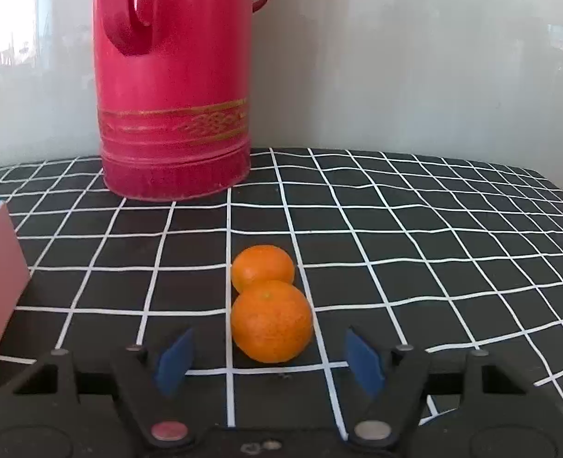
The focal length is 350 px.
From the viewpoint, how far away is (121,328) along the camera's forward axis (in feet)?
0.528

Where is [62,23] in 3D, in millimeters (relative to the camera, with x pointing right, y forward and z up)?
(-256, 294, 250)

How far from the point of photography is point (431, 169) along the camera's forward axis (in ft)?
1.274

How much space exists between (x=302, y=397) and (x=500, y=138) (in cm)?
51.0

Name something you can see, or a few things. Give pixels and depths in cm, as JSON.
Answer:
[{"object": "tall red thermos", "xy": [175, 69], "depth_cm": 22.8}]

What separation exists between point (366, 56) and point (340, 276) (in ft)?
0.979

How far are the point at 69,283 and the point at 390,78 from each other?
1.336ft

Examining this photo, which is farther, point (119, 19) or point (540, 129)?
point (540, 129)

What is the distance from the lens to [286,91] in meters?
0.387

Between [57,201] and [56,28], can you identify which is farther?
[56,28]

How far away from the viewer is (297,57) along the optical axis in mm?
368

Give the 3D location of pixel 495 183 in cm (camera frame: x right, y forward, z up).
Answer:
(27.8, 38.5, 6.3)

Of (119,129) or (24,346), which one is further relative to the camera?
(119,129)

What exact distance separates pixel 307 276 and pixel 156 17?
206mm

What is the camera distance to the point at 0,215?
0.147 meters

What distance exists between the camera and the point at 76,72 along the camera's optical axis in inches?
12.99

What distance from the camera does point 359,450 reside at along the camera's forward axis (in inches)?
2.06

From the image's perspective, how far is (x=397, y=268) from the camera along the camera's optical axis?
222 millimetres
